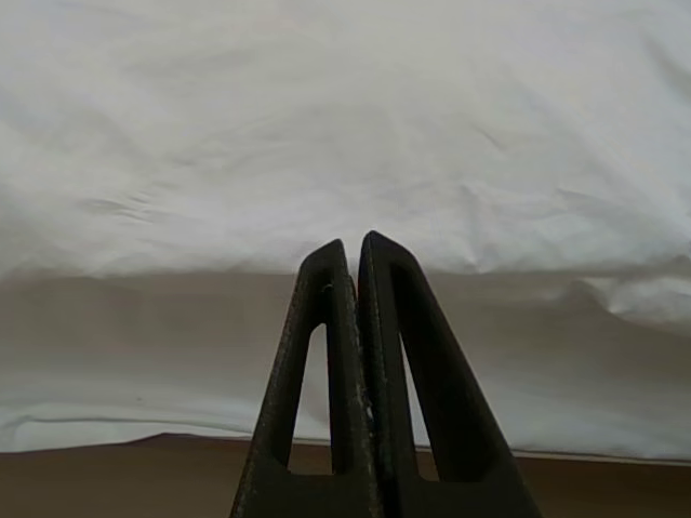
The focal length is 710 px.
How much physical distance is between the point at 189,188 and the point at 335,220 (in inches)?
3.26

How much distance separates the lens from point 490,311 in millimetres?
484

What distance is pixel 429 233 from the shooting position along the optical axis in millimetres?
396

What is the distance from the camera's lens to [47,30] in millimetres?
408

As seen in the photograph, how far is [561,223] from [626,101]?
0.284 ft

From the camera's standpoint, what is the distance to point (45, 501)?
0.735 meters

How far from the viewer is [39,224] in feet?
1.220

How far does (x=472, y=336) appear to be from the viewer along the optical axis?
19.53 inches

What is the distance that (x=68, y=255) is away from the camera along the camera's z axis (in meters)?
0.373

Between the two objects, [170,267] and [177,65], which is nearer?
[170,267]

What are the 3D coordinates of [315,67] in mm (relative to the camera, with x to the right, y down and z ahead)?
(-18, -110, 413)

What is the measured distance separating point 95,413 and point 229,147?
0.860 feet

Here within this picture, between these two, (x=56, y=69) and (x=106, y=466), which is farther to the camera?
(x=106, y=466)

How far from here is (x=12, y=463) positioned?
0.691m

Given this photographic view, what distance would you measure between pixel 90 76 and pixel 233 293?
5.89 inches

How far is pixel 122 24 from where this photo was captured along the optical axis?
1.378ft

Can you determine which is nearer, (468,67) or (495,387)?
(468,67)

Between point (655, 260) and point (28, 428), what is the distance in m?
0.456

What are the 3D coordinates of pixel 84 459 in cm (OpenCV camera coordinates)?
(-26.1, 20.1, 68.3)

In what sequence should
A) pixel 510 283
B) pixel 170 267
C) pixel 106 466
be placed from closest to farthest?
pixel 170 267 < pixel 510 283 < pixel 106 466

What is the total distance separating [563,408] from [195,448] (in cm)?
34.1

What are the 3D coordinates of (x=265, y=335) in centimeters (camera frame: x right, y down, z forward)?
(-5.7, 5.5, 50.1)

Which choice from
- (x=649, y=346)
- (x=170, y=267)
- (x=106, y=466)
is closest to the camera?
(x=170, y=267)
